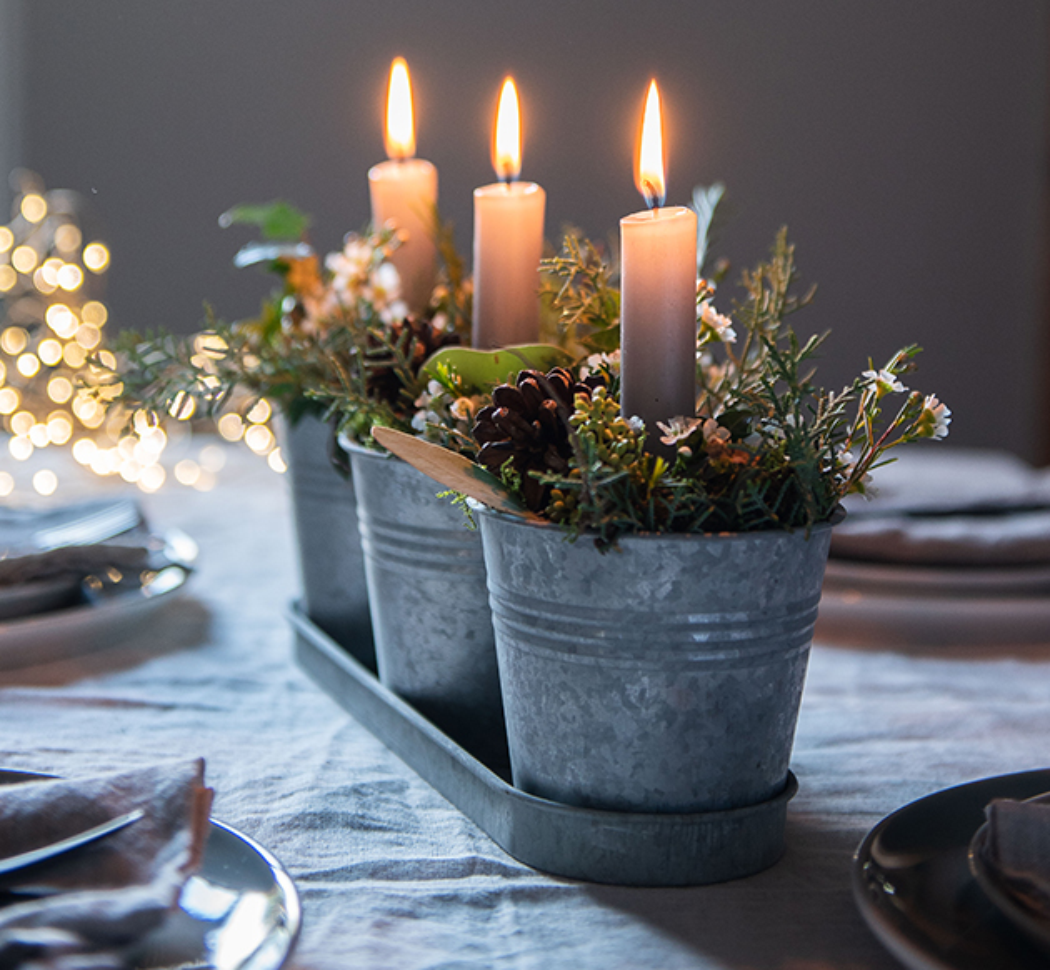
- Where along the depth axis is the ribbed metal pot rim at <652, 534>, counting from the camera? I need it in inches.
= 21.5
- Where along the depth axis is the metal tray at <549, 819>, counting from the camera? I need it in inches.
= 22.7
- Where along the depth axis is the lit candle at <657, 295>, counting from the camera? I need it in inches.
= 22.8
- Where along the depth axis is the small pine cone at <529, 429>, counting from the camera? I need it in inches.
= 22.5
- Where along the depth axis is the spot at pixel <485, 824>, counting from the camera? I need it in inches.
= 24.0
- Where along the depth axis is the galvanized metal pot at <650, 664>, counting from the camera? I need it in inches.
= 21.9
